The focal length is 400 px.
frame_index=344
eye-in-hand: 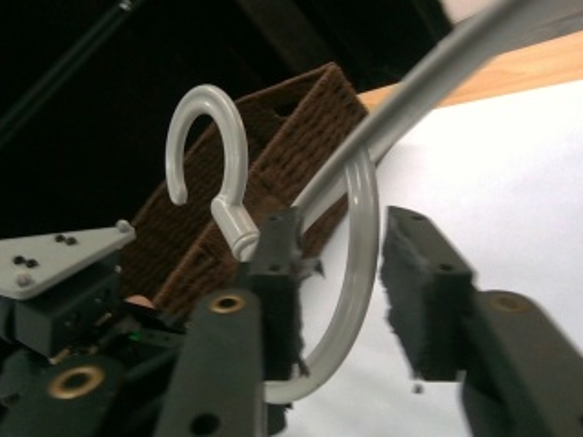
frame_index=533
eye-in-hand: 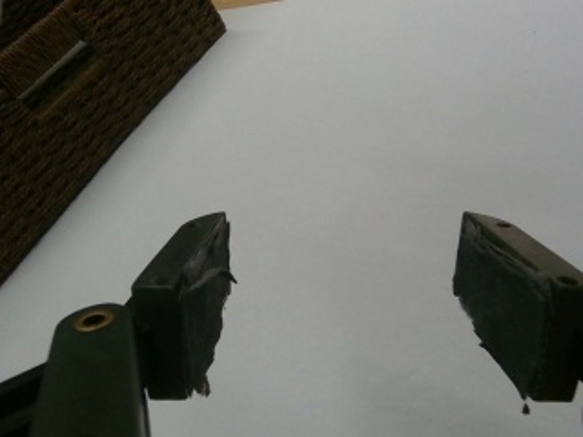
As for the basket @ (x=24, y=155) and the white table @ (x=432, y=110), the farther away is the basket.
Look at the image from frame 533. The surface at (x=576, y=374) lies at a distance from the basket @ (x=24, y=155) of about 40.3 centimetres.
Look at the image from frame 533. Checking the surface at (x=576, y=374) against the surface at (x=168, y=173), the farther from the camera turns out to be the surface at (x=168, y=173).
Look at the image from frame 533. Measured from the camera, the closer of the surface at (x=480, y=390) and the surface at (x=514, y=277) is the surface at (x=514, y=277).
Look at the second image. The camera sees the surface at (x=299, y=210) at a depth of 26.0 centimetres.
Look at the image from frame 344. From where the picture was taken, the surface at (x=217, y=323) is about 6.8 centimetres away.
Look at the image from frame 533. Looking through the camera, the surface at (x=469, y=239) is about 9.2 centimetres away.
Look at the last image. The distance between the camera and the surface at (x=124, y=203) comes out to 35.1 centimetres.
